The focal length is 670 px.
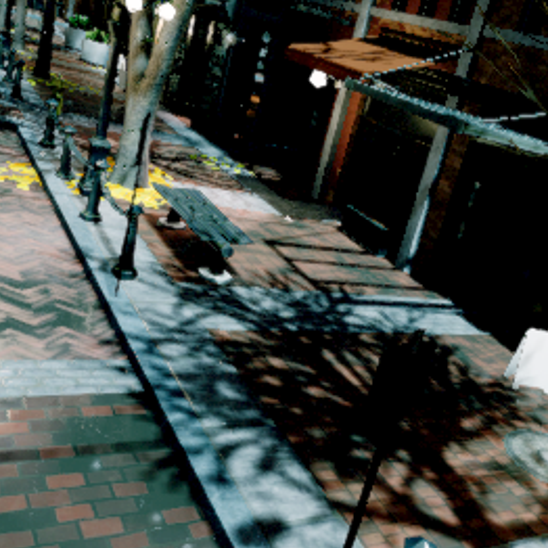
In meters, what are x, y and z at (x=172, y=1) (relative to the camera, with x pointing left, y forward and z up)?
(1.45, 11.05, 4.22)

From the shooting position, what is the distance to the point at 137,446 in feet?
18.3

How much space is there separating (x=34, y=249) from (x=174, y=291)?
191 cm

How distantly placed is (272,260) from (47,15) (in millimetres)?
13531

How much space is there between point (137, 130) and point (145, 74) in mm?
932

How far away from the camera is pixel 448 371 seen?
7987 mm

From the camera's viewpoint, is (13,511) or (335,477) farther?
(335,477)

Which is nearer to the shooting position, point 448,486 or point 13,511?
point 13,511

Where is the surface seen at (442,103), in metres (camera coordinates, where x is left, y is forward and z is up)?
(-3.17, 12.14, 3.17)

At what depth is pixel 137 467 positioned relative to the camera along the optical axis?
5338 millimetres

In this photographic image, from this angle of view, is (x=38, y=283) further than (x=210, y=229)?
No

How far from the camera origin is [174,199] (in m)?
10.1

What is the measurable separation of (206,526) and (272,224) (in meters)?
8.05

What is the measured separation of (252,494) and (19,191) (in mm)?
7573

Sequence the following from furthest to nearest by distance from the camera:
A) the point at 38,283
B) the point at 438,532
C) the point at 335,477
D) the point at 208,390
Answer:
1. the point at 38,283
2. the point at 208,390
3. the point at 335,477
4. the point at 438,532

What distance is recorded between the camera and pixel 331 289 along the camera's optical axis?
9833mm

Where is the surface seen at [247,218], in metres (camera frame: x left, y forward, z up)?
(0.37, 12.40, 0.99)

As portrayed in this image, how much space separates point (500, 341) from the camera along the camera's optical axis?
9.41 meters

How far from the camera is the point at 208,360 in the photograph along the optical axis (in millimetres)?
6901

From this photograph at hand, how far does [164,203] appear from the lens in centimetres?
1196

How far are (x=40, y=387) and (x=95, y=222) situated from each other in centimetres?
433

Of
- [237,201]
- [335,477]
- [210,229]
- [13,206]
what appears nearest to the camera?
[335,477]

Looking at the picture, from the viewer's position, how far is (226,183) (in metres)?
14.7
